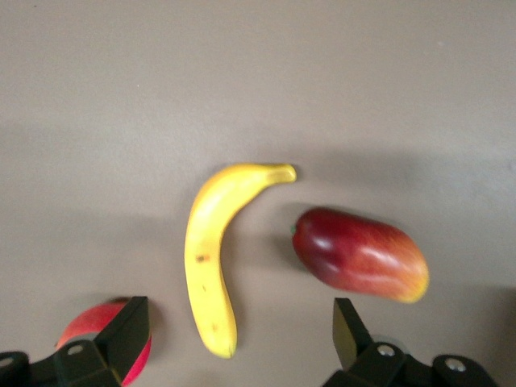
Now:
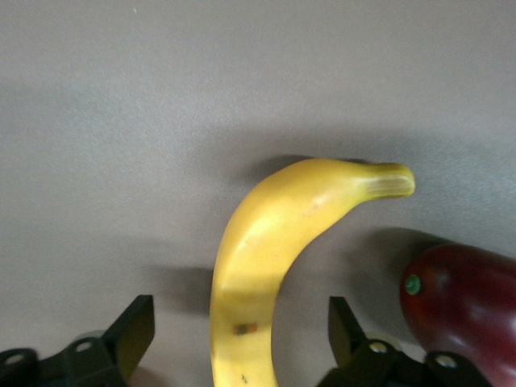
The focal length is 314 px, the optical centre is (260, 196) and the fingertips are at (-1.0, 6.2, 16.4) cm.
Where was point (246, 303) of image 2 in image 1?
[202, 244]
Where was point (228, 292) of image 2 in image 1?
[192, 238]
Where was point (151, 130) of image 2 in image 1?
[150, 152]
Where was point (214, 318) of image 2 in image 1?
[186, 254]
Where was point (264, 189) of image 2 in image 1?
[210, 182]
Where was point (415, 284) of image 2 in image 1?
[294, 230]
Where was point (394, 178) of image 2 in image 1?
[282, 172]
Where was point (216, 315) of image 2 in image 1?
[187, 252]
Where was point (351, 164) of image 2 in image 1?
[258, 165]
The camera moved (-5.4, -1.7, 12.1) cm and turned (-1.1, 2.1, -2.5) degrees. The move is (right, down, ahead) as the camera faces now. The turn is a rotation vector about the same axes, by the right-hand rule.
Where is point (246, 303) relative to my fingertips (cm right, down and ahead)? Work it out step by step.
Same point in image 1: (202, 244)
Lens distortion: small
Without the rotation = (202, 244) rotated by (1.1, -2.1, 2.5) degrees = (188, 235)
Parallax in y = 235 - 303 = -68 px
Pixels from centre = 235 - 196 = 39 px
Depth = (focal length * move down - pixels from centre * move ahead) / parallax = (314 * (-1.7) - 39 * 12.1) / (-68) = (-533.8 - 471.9) / (-68) = -1005.7 / (-68) = 14.8 cm
Right of the camera = (x - centre x) * depth / focal length = (246 - 260) * 14.8 / 314 = -0.7 cm
Down from the camera = (y - centre y) * depth / focal length = (303 - 196) * 14.8 / 314 = 5.0 cm
Offset = (right, down, depth) - fingertips = (-0.7, 5.0, 14.8) - (-1.0, 6.2, 16.4) = (0.3, -1.2, -1.6) cm
If I closed now, would that point be between the fingertips? maybe
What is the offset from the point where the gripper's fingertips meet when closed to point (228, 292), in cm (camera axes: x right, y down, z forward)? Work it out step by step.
Same point in image 1: (192, 238)
Lens distortion: small
Without the rotation = (192, 238) rotated by (1.1, -2.1, 2.5) degrees = (178, 229)
Parallax in y = 229 - 292 = -63 px
Pixels from centre = 229 - 196 = 33 px
Depth = (focal length * move down - pixels from centre * move ahead) / parallax = (314 * (-1.7) - 33 * 12.1) / (-63) = (-533.8 - 399.3) / (-63) = -933.1 / (-63) = 14.8 cm
Right of the camera = (x - centre x) * depth / focal length = (228 - 260) * 14.8 / 314 = -1.5 cm
Down from the camera = (y - centre y) * depth / focal length = (292 - 196) * 14.8 / 314 = 4.5 cm
Offset = (right, down, depth) - fingertips = (-1.5, 4.5, 14.8) - (-1.0, 6.2, 16.4) = (-0.5, -1.7, -1.6) cm
If I closed now, would that point be between the fingertips? no
